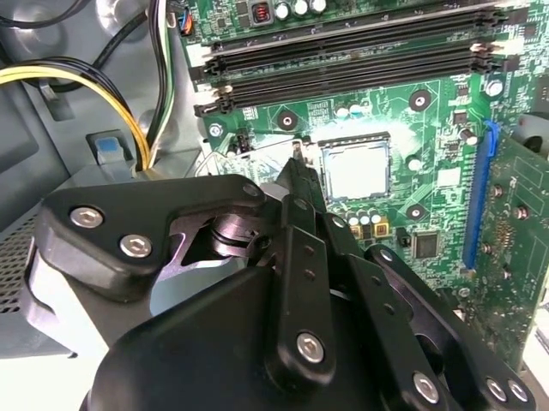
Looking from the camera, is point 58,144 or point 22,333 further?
point 58,144

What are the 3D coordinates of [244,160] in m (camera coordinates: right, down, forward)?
(-0.018, -0.027, 0.215)

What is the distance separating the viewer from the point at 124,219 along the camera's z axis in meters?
0.077

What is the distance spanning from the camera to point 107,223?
0.073 meters

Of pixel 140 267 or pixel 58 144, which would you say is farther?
pixel 58 144

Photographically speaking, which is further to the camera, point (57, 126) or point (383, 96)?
point (57, 126)

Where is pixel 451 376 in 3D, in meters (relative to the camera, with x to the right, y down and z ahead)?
(0.046, 0.045, 0.087)

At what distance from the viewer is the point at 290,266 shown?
3.29 inches

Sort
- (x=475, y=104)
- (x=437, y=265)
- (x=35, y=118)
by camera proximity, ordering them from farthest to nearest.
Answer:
1. (x=437, y=265)
2. (x=35, y=118)
3. (x=475, y=104)

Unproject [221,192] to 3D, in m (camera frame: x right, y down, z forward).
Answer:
(-0.016, -0.004, 0.105)

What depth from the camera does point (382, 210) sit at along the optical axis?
0.227 meters

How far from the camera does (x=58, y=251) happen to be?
0.067m

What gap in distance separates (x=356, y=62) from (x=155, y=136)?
119mm

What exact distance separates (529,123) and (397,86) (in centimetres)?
6.6

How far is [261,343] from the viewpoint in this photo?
0.068 m

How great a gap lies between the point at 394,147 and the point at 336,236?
4.28 inches

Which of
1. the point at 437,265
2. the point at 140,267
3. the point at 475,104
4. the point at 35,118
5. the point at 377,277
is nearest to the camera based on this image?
the point at 140,267

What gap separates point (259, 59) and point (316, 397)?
0.161 meters

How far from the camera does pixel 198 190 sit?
10.0 cm

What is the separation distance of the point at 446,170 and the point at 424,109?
44 millimetres

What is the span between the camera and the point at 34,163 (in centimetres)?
21.3

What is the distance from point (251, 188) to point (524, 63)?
0.167 m

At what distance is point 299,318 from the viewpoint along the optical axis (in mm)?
69
